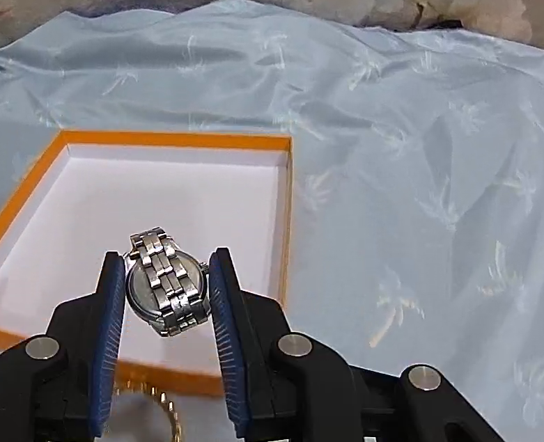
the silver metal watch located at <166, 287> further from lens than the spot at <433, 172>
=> no
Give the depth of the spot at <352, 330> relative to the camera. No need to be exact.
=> around 0.26 m
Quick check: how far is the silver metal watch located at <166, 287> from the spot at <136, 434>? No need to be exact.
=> around 0.14 m
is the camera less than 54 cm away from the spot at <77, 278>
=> yes
